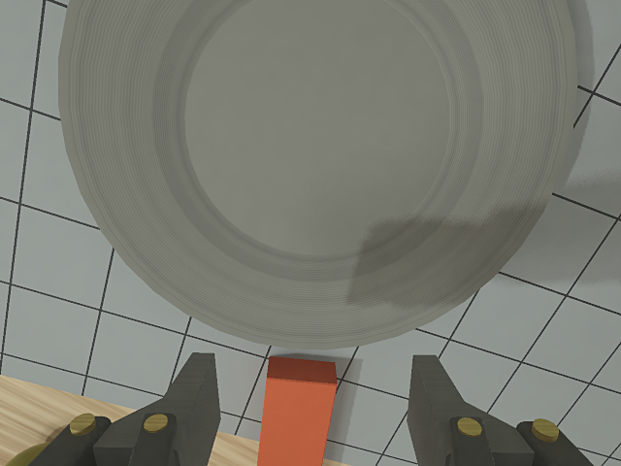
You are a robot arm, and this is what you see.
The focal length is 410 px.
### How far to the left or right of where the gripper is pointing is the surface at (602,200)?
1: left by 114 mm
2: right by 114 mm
2

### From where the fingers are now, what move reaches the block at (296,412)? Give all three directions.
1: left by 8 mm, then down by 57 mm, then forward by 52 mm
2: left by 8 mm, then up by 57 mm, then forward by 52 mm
1

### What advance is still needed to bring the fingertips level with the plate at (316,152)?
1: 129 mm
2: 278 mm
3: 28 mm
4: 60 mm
4

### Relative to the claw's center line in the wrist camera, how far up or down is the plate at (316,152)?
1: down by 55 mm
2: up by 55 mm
2

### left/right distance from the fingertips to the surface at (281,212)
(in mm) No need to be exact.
left by 13 mm

